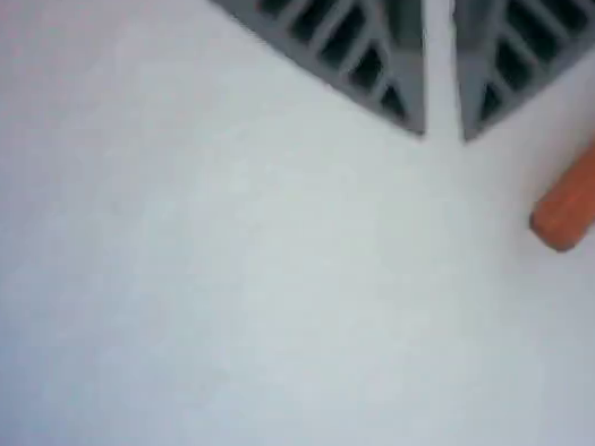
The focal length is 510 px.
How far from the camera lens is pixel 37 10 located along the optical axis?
0.223 meters

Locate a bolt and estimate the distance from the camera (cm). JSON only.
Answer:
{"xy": [591, 187], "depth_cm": 15.9}

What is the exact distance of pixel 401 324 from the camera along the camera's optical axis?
16.5 centimetres

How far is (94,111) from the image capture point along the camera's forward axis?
0.202 metres

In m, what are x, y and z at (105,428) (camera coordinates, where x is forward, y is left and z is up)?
(0.157, 0.060, -0.064)

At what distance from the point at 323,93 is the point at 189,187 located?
6.3 centimetres

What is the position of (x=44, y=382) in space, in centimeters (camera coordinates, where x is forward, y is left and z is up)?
(16.4, 8.2, -5.2)

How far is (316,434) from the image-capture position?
0.155 m

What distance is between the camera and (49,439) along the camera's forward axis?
6.17 inches

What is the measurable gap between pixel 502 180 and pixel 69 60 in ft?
0.578

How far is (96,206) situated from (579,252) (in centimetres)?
16.6

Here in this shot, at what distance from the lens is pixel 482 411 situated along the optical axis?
0.155 m

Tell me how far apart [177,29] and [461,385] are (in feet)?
0.567

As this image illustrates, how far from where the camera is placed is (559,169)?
0.182 m

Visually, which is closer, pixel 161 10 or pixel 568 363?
pixel 568 363

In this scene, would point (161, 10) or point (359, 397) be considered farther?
point (161, 10)

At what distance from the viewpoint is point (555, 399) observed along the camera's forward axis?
0.155m
